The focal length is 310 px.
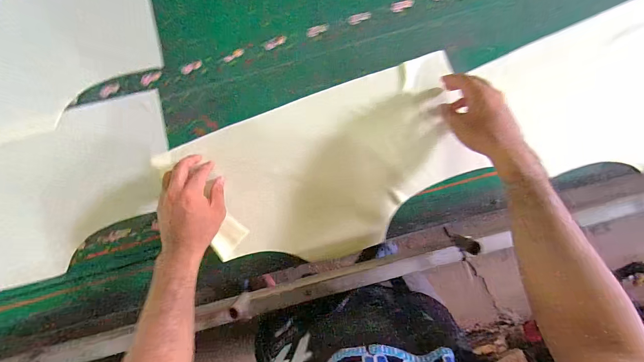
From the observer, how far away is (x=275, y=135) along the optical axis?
0.533m

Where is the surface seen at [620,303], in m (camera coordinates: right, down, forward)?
(0.312, 0.129, 0.324)

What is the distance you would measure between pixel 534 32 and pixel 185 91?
601 mm

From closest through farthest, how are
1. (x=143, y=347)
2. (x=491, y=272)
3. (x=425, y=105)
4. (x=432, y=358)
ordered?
(x=432, y=358) → (x=143, y=347) → (x=425, y=105) → (x=491, y=272)

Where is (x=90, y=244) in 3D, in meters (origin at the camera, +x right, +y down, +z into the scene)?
(-0.394, 0.109, 0.528)

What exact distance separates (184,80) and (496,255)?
0.675 meters

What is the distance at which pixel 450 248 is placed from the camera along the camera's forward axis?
0.505m

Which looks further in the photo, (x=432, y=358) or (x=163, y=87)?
(x=163, y=87)

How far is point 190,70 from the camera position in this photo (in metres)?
0.551

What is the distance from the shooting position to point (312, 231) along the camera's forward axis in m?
0.519

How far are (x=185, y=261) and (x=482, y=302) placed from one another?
1.846 ft

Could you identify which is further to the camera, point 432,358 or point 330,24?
point 330,24

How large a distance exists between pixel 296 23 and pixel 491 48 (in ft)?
1.100

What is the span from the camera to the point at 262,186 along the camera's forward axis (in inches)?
20.94

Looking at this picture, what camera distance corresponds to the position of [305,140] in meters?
0.529

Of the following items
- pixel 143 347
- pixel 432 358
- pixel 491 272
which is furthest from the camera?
pixel 491 272

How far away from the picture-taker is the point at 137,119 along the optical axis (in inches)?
21.56

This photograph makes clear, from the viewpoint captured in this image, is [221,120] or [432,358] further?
[221,120]

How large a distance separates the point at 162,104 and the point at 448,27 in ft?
1.707

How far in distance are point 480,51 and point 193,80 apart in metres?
0.502

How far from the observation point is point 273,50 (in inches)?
21.63

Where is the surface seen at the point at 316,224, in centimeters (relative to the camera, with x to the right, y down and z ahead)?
(-1.0, 7.3, 51.9)

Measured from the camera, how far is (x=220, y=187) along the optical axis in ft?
1.683
